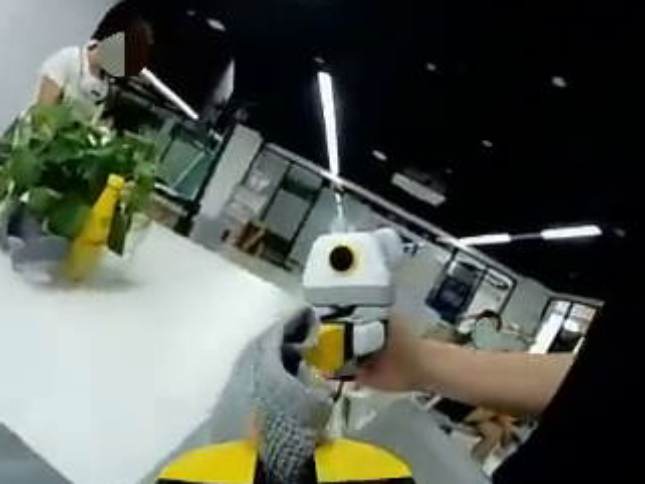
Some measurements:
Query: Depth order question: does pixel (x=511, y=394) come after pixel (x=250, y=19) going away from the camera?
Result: no
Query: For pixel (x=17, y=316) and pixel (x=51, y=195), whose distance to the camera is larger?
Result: pixel (x=51, y=195)
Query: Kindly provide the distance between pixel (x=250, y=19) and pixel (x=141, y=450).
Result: 163.6 inches
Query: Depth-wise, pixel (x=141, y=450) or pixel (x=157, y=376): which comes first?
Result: pixel (x=141, y=450)
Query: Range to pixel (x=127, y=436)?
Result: 14.9 inches
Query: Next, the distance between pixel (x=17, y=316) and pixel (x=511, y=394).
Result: 24.0 inches
